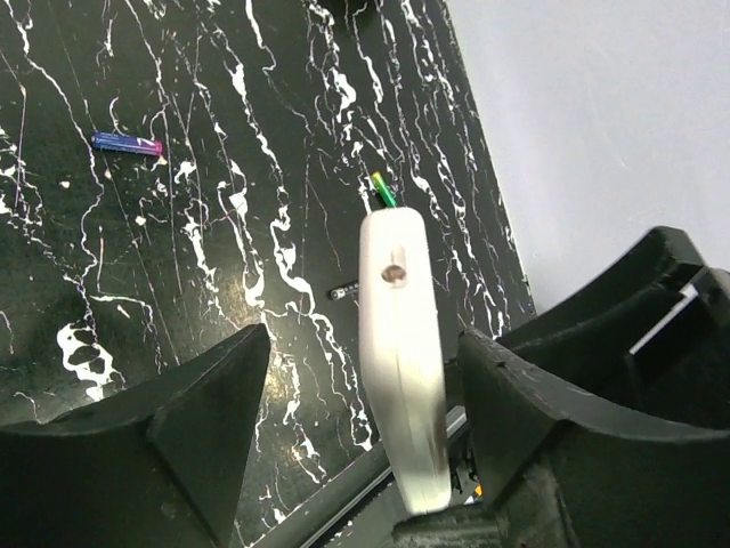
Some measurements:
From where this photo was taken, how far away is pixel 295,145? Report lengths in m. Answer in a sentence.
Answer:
Pixel 295,145 appears at a camera distance of 0.414m.
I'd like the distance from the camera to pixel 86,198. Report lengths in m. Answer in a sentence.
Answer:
The distance from the camera to pixel 86,198 is 0.291m.
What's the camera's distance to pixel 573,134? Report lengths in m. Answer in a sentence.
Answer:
Pixel 573,134 appears at a camera distance of 0.628m.
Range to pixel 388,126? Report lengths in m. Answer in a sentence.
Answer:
Seen from the camera, pixel 388,126 lies at a depth of 0.507m.
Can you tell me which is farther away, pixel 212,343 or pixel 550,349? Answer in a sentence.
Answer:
In this photo, of pixel 212,343 and pixel 550,349, the more distant one is pixel 212,343.
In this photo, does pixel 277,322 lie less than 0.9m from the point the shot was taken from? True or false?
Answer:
True
